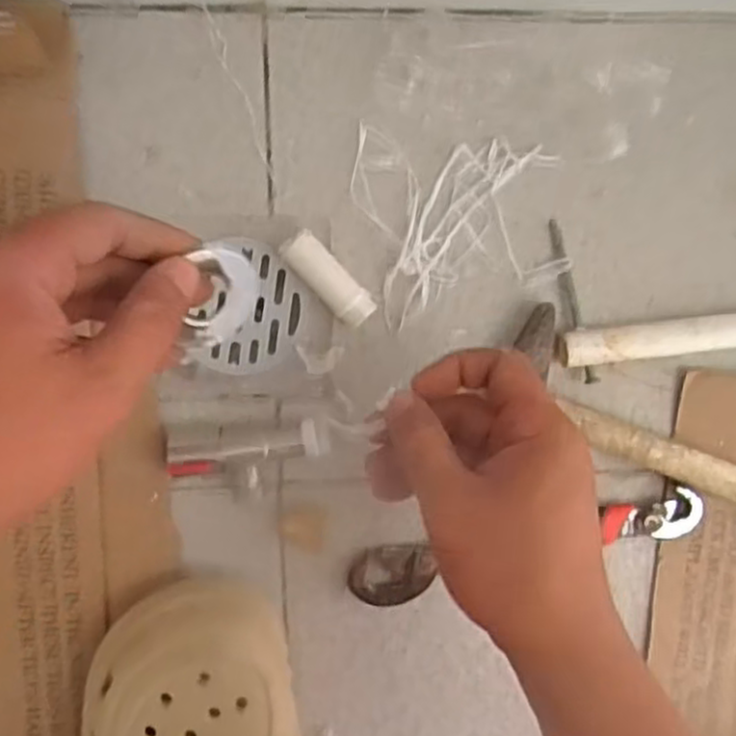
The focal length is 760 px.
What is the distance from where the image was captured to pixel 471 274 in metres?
0.431

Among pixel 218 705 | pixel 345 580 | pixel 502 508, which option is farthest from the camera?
pixel 345 580

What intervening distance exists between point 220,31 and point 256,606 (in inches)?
12.24

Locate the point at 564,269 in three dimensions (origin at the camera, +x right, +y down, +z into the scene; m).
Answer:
(0.111, -0.056, 0.430)

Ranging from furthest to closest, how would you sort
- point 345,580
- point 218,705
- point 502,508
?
point 345,580 → point 218,705 → point 502,508

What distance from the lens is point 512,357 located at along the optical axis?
1.112 ft

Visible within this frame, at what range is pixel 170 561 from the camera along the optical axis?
0.441m

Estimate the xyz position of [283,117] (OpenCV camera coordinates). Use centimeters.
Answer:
(-4.6, -13.7, 41.6)

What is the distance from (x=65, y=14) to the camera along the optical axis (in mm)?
394

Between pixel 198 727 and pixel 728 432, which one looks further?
pixel 728 432

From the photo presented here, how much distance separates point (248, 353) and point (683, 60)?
291 mm

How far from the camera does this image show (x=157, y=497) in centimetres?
43.4

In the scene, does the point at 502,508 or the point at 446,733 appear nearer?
the point at 502,508

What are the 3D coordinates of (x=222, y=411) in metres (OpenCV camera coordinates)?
(-0.083, 0.025, 0.434)

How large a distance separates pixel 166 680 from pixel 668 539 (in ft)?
0.968

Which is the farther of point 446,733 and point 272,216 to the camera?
point 446,733

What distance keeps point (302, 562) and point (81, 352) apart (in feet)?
0.790

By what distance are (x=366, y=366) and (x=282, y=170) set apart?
11.9cm

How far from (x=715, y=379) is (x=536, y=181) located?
0.156 metres

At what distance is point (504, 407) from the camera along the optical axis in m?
0.332

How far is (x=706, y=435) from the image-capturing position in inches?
17.60

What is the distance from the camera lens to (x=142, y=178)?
41.4cm

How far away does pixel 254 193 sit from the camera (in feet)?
1.377
